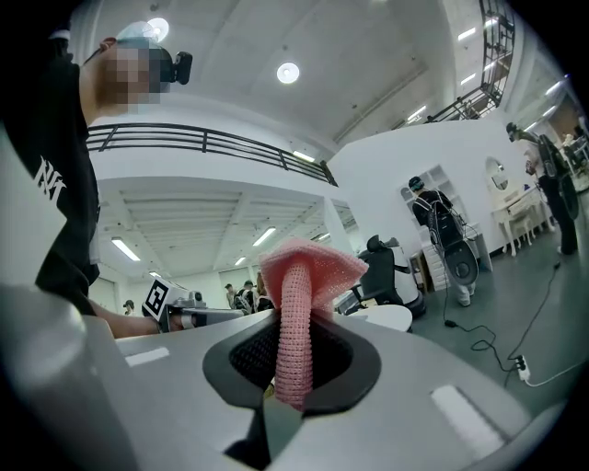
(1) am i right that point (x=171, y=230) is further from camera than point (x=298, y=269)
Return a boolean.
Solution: True
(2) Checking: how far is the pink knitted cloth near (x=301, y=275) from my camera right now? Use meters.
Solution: Around 0.09 m
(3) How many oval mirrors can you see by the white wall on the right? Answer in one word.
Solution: One
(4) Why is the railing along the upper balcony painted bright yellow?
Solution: It's black, not yellow.
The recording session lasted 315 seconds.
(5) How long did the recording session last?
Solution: The recording session lasted 315 seconds.
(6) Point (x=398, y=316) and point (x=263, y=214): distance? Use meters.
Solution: Around 3.19 m
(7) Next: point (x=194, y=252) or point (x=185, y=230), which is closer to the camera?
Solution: Point (x=185, y=230)
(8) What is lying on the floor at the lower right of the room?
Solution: A cable and power strip
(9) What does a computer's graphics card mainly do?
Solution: It processes and produces the images shown on the screen.
